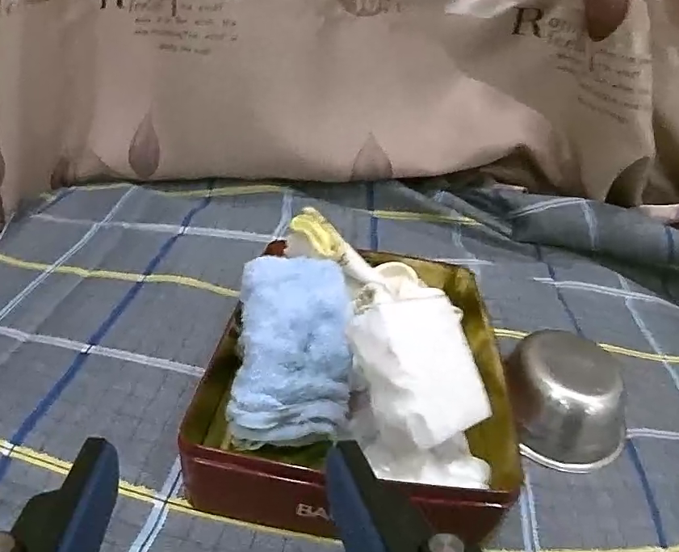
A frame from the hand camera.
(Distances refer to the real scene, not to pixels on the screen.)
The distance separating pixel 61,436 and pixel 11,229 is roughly 36.6 centimetres.
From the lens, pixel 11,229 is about 50.2 centimetres away.
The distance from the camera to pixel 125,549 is 20.4 centimetres.
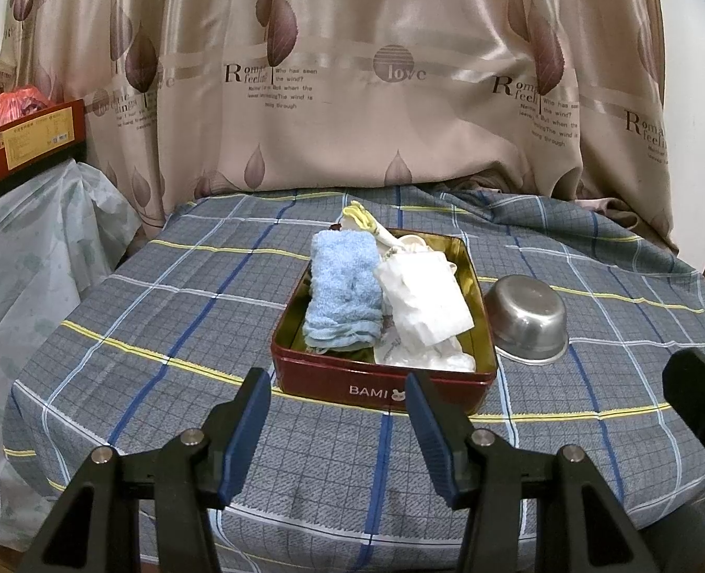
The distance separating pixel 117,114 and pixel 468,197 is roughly 75.2 centimetres.
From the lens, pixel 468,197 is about 57.0 centimetres away.
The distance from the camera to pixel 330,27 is 42.1 centimetres.
